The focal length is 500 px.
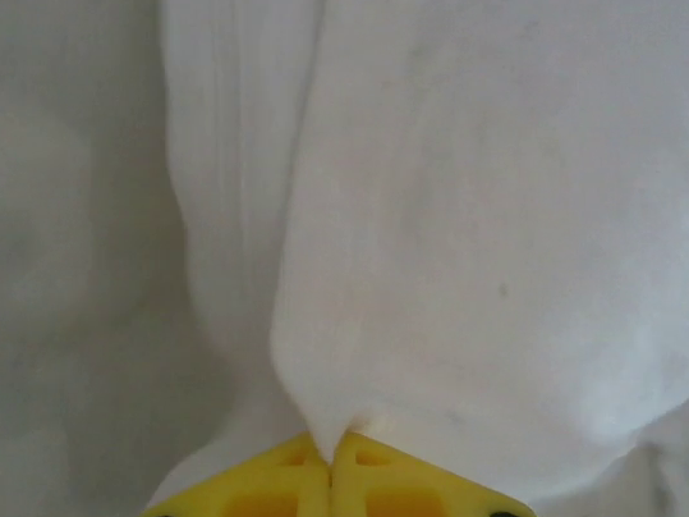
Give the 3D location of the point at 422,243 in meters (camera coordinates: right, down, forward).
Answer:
(0.033, -0.006, 0.215)

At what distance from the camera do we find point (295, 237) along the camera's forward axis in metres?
0.183

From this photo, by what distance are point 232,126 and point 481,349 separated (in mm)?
148

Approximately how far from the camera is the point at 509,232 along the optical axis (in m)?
0.242

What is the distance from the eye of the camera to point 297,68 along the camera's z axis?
7.17 inches

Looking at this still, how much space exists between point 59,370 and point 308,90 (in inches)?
4.93

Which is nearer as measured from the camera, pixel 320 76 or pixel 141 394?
pixel 141 394

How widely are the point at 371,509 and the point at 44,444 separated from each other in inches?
4.60

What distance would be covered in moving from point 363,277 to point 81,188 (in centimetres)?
10.4

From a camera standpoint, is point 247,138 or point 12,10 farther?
point 247,138

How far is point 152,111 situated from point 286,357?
9.5 centimetres

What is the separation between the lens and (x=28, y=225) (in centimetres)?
13.8

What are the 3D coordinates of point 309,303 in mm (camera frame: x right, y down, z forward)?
(-13, 17, 187)

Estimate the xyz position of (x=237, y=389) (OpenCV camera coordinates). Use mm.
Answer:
(-38, 47, 177)

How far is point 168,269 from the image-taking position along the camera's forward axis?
16.1 cm

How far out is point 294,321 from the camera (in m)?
0.184

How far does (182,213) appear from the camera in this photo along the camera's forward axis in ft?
0.537

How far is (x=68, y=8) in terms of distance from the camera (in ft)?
0.467

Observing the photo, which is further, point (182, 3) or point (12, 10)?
point (182, 3)

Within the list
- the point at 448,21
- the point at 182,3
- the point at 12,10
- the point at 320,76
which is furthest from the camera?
the point at 448,21

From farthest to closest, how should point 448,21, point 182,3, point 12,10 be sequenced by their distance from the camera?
point 448,21 > point 182,3 > point 12,10

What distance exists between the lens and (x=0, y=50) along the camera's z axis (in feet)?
0.436

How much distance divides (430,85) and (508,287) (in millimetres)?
101
